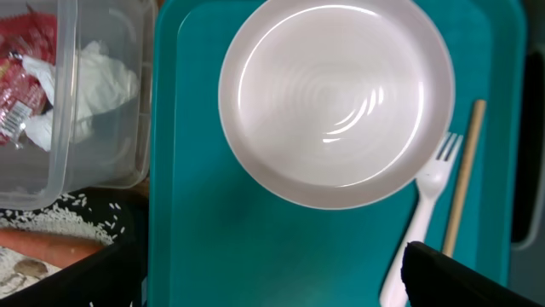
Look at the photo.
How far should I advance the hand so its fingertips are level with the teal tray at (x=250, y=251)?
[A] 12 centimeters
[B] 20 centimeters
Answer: A
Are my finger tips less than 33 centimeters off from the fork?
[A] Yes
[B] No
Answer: A
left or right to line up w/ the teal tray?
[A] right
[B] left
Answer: B
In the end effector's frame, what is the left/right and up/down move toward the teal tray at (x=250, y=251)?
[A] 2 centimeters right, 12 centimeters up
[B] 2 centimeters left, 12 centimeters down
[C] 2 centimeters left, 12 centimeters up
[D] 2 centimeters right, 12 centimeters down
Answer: B
